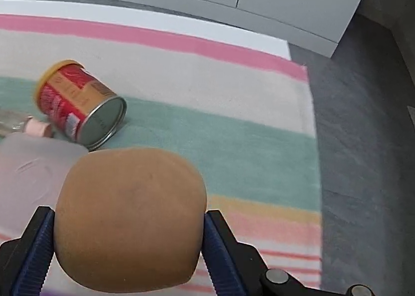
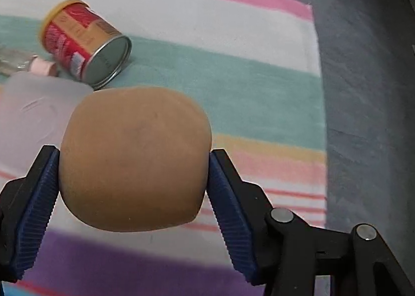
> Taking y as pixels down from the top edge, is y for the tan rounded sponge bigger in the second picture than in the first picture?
No
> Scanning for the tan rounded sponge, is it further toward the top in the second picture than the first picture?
Yes
